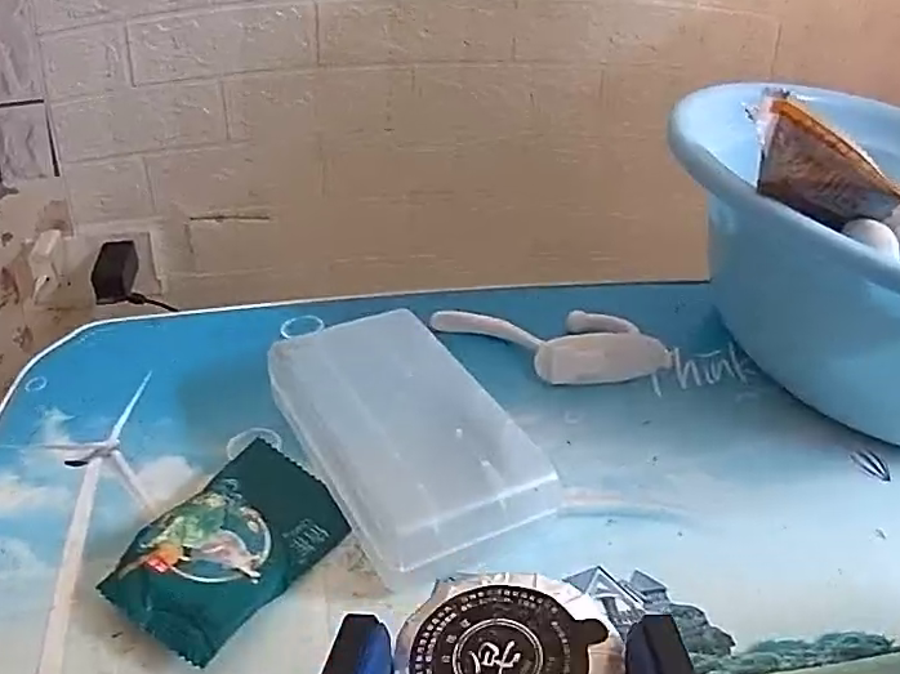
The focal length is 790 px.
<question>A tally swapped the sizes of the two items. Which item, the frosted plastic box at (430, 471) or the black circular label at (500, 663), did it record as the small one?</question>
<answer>the frosted plastic box</answer>
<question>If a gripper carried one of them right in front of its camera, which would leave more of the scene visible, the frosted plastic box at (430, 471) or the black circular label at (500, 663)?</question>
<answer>the black circular label</answer>
